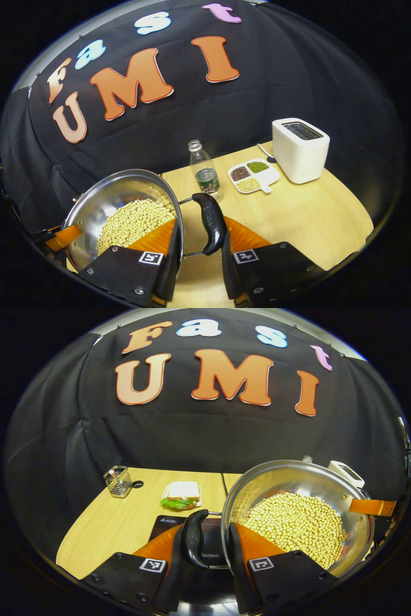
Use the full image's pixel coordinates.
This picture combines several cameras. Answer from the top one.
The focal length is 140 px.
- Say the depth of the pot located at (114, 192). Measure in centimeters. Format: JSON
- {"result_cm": 21.2}
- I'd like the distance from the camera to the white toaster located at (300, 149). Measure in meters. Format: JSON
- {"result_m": 0.284}
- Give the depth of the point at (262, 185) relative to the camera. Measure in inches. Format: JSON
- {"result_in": 14.7}
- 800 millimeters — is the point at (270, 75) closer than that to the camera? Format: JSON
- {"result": true}
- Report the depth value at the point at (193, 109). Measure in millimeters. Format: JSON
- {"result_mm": 566}
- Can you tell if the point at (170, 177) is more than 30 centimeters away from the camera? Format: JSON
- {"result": true}
